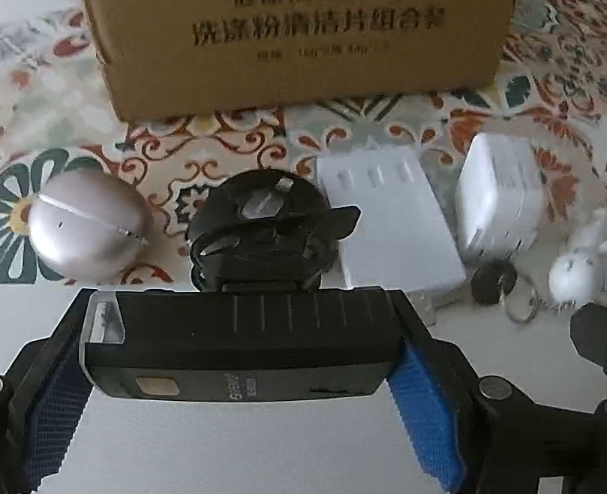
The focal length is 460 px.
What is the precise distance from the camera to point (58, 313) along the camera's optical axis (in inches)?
7.16

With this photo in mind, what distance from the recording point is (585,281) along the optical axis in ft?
0.548

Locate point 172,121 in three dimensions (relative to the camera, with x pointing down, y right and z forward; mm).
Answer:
(-71, -74, 248)

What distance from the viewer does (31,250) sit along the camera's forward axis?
19.8cm

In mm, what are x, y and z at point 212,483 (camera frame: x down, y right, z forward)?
(86, -29, 149)

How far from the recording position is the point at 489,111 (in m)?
0.257

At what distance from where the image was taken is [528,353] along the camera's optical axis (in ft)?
0.577

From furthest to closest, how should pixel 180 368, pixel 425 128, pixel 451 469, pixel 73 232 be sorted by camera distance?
pixel 425 128 → pixel 73 232 → pixel 180 368 → pixel 451 469

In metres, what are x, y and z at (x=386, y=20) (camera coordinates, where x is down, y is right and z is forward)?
(-0.112, 0.045, 0.211)

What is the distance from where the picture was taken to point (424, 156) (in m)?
0.236

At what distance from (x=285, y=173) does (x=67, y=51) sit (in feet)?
0.760

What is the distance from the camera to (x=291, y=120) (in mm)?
250

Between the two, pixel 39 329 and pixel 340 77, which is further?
pixel 340 77

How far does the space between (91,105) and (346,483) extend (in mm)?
254

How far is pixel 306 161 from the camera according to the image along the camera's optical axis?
0.233 metres

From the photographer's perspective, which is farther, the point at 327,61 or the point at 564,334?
the point at 327,61

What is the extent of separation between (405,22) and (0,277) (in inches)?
9.53

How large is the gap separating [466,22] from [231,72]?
132 mm

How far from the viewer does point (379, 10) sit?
0.673 feet

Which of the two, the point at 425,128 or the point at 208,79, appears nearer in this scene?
the point at 208,79

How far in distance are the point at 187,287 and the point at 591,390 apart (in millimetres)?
183

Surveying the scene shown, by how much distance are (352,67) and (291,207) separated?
0.328 ft

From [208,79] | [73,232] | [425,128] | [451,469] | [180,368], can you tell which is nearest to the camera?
[451,469]
